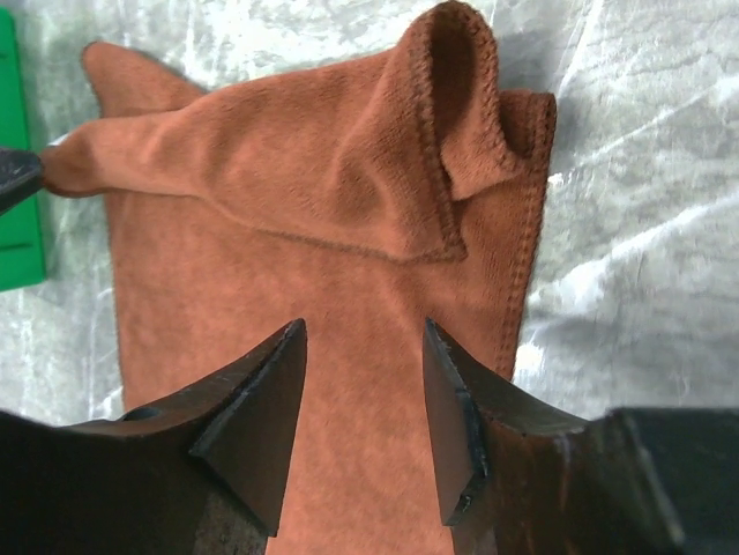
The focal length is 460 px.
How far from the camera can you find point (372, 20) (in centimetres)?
17.7

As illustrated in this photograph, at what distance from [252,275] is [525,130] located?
0.159 m

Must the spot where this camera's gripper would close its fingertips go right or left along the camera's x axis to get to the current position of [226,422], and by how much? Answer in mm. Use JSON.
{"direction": "left", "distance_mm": 20}

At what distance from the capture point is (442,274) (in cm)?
17.7

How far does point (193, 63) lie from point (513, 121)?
185 mm

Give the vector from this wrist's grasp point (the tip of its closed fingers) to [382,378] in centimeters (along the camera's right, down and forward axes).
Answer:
(0.7, 2.8, 5.4)

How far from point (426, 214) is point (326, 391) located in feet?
0.365

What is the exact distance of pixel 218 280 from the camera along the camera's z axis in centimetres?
25.9

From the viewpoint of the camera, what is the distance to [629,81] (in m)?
0.133

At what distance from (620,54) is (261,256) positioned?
0.575 feet

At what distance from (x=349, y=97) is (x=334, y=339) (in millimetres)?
108

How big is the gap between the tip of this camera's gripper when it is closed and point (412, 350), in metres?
0.049

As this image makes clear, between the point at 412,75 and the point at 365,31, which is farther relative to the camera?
the point at 365,31

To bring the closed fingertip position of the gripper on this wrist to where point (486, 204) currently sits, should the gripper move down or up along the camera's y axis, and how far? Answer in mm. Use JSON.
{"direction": "up", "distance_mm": 44}

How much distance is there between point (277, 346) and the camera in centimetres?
11.8

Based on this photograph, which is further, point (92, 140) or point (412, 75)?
point (92, 140)

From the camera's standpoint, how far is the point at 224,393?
0.283 feet

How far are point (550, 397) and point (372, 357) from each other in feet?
0.253

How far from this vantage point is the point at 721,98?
12.2 cm

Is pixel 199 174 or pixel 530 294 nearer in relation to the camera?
pixel 530 294

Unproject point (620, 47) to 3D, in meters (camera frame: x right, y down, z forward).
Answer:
(0.072, -0.067, 0.133)

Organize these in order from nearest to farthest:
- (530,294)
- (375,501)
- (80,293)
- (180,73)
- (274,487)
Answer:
(274,487), (530,294), (375,501), (180,73), (80,293)

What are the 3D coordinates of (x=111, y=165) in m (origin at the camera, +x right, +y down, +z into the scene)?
(-0.152, -0.062, 0.256)

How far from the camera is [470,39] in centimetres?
12.9

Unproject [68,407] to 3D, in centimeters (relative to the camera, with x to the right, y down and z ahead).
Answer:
(-29.3, 12.4, 42.4)

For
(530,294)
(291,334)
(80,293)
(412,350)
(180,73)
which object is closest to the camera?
(291,334)

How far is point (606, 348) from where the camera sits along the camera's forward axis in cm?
14.9
